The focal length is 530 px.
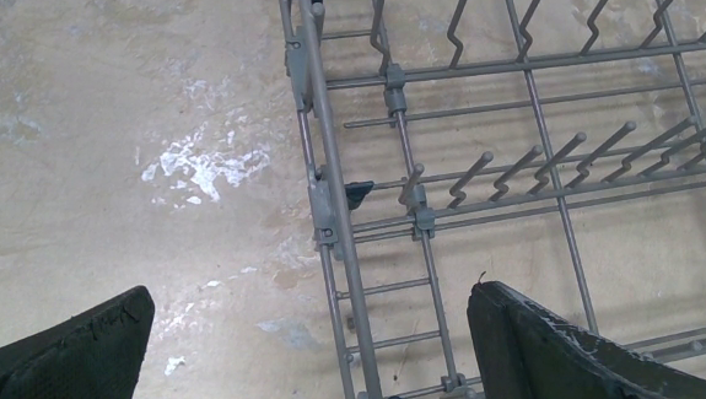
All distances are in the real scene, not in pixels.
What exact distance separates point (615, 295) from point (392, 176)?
0.549ft

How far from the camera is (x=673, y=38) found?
1.261ft

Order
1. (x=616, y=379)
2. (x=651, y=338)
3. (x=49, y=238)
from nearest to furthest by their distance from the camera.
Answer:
(x=616, y=379) → (x=49, y=238) → (x=651, y=338)

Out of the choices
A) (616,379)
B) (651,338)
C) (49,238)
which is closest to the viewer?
(616,379)

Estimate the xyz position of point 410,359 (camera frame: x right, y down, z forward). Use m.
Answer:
(0.035, 0.098, 0.322)

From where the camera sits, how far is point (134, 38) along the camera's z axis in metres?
0.34

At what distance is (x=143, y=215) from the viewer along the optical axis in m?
0.32

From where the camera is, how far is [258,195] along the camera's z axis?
13.00 inches

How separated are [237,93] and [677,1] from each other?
1.101 ft

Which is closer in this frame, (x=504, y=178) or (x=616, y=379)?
(x=616, y=379)

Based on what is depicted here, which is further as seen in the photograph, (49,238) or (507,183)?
(507,183)

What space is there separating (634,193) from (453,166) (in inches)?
5.11

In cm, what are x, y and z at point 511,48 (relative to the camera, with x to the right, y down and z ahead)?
(11.2, -10.7, 37.5)

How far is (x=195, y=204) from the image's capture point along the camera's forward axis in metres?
0.32

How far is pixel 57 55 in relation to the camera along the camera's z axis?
0.33m

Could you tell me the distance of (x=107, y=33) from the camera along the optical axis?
0.34 metres

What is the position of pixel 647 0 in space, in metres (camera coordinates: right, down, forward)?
(0.221, -0.149, 0.397)

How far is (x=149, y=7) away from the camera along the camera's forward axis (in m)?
0.34

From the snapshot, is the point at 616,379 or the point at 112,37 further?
the point at 112,37

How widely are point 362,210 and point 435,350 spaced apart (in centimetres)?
9.8

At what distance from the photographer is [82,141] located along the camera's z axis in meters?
0.32

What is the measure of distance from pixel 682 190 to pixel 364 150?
0.742 ft

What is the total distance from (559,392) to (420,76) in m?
0.29
